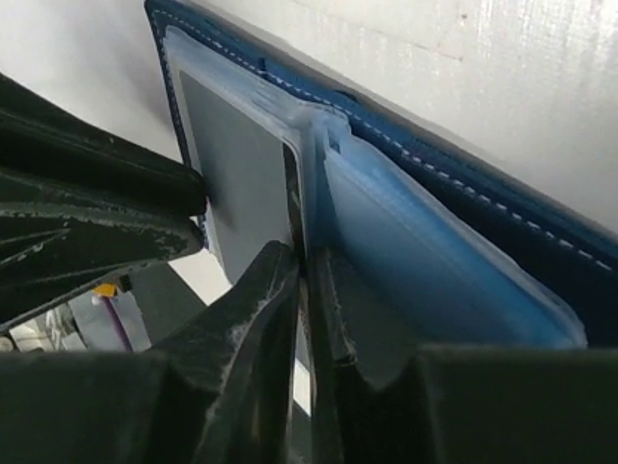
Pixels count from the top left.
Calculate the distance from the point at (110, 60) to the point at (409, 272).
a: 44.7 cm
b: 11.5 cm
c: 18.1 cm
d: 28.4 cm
c: 18.1 cm
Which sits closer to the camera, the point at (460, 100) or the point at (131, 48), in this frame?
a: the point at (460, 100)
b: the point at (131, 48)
a: the point at (460, 100)
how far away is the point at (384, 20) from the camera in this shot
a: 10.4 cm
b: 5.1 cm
a: 10.4 cm
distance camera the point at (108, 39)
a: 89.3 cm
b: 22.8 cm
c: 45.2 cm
b: 22.8 cm
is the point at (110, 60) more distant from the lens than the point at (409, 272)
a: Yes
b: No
a: Yes
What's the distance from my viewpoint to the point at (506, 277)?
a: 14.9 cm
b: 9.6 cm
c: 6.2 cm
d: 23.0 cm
b: 9.6 cm
